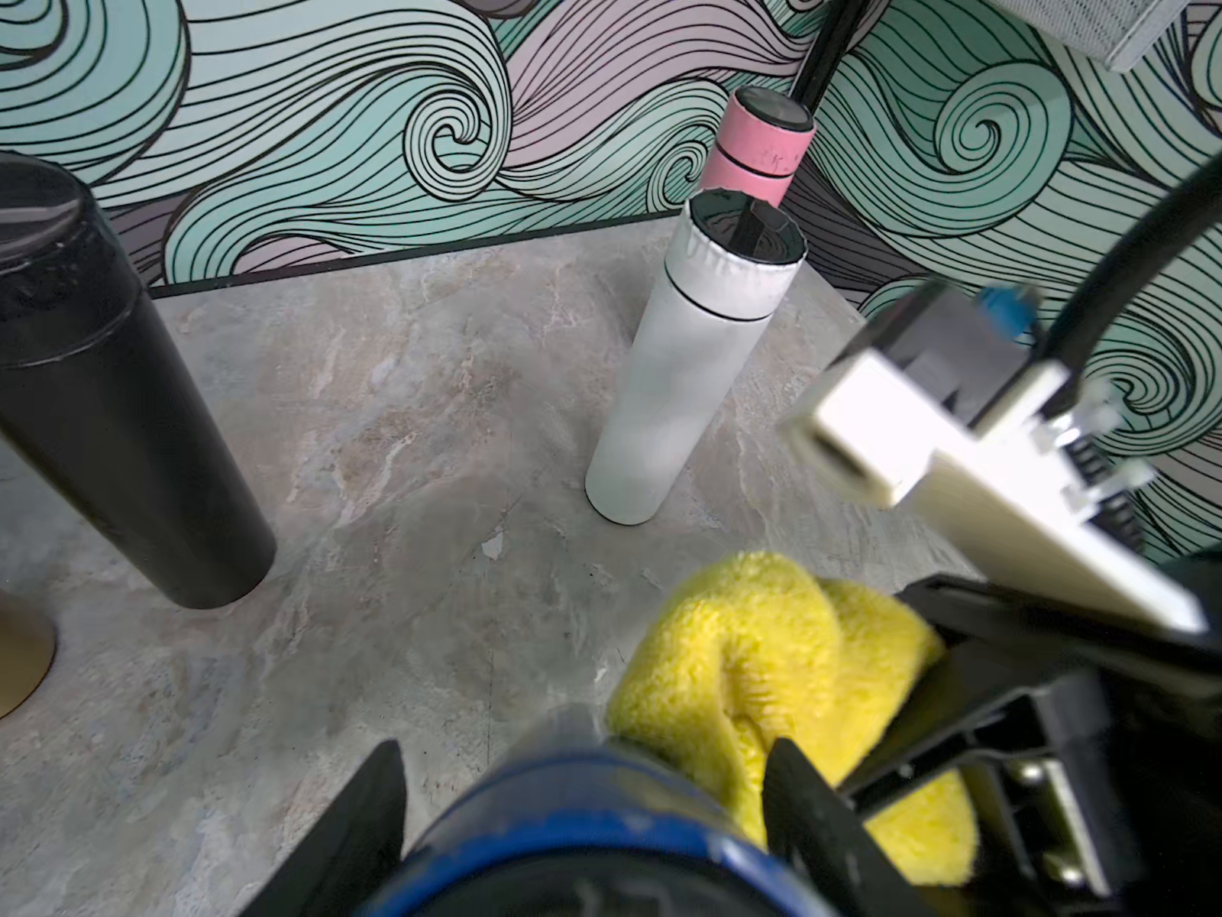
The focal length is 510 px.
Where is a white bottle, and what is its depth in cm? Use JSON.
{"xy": [736, 250], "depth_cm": 23.7}
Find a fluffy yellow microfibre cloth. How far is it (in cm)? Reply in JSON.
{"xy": [772, 654], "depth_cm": 11.8}
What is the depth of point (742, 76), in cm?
64.1
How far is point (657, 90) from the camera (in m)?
0.593
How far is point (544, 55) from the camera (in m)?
0.500
